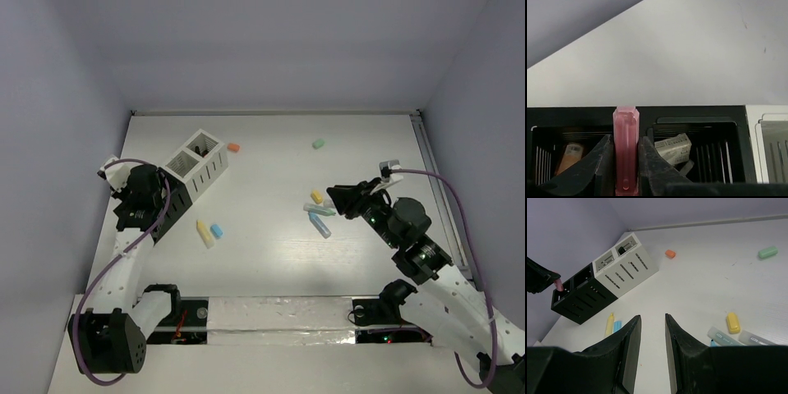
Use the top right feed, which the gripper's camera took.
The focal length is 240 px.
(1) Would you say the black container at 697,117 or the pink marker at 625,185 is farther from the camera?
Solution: black container
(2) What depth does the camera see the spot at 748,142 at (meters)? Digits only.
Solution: 0.212
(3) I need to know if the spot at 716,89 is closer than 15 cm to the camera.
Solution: no
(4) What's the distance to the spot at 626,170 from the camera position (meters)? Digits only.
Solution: 0.122
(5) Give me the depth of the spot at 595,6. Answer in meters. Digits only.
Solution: 0.347
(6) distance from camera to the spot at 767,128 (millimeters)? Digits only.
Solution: 269
